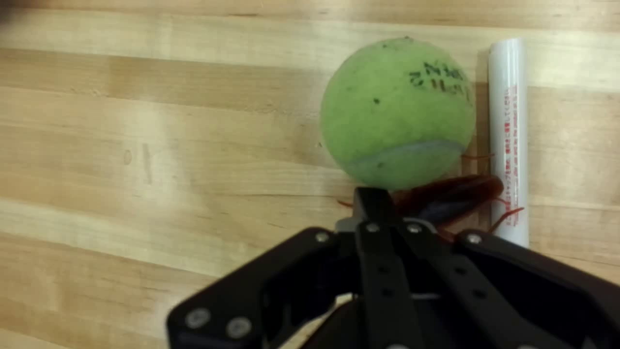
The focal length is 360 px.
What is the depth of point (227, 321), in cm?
8.3
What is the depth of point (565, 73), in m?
0.168
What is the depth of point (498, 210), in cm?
16.6
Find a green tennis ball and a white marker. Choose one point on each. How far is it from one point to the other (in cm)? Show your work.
Green tennis ball: at (397, 112), depth ~ 12.5 cm
White marker: at (507, 117), depth ~ 16.1 cm
Offset across the image ~ 5.9 cm
Depth offset = 16.1 - 12.5 = 3.6 cm
Straight-line distance = sqrt(offset across the image**2 + depth offset**2) = sqrt(5.9**2 + 3.6**2) = 6.9 cm
